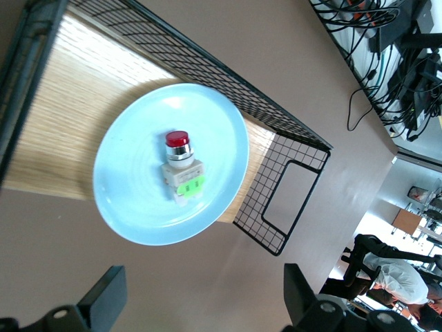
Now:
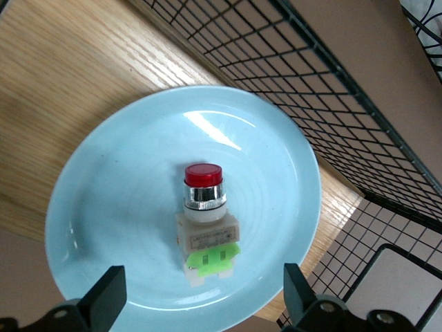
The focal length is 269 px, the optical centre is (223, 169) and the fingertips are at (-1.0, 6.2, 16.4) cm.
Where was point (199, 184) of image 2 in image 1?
[176, 145]
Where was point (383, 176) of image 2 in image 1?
[281, 122]
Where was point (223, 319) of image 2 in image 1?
[200, 225]
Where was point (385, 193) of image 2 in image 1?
[285, 129]
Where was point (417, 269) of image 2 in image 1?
[305, 171]
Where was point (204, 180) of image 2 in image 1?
[179, 142]
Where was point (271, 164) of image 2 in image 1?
[216, 124]
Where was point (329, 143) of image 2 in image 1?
[247, 105]
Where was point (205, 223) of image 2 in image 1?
[184, 167]
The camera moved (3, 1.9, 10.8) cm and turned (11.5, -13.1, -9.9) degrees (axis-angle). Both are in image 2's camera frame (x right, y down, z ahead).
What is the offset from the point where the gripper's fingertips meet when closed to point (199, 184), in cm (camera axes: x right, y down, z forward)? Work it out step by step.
Same point in image 1: (176, 145)
Lens distortion: small
Without the rotation = (176, 145) rotated by (-11.5, 13.1, 9.9) degrees = (238, 197)
Parallax in x = 238 − 199 = 39 px
Pixels from centre = 238 − 223 = 15 px
Depth = (focal length × move right − pixels from centre × move ahead) ÷ parallax = (269 × 3 − 15 × 10.8) ÷ 39 = (807 − 162) ÷ 39 = 645 ÷ 39 = 16.5 cm
Right of the camera = (x − centre x) × depth ÷ focal length = (199 − 223) × 16.5 ÷ 269 = -1.5 cm
Down from the camera = (y − centre y) × depth ÷ focal length = (184 − 169) × 16.5 ÷ 269 = 0.9 cm
From the fingertips = (right, down, depth) − fingertips = (-1.5, 0.9, 16.5) − (-1.0, 6.2, 16.4) = (-0.5, -5.3, 0.1) cm
Between the fingers? no
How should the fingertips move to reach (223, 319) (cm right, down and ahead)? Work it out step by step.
Same point in image 1: (200, 225)
Lens distortion: small
Without the rotation = (200, 225) rotated by (-11.5, 13.1, 9.9) degrees = (247, 285)
Parallax in y = 285 − 319 = -34 px
Pixels from centre = 285 − 169 = 116 px
Depth = (focal length × move down − pixels from centre × move ahead) ÷ parallax = (269 × 1.9 − 116 × 10.8) ÷ (-34) = (511.1 − 1252.8) ÷ (-34) = -741.7 ÷ (-34) = 21.8 cm
Right of the camera ≈ 0.0 cm
Down from the camera ≈ 12.4 cm
From the fingertips = (right, down, depth) − fingertips = (0.0, 12.4, 21.8) − (-1.0, 6.2, 16.4) = (1.0, 6.2, 5.4) cm
Between the fingers? no
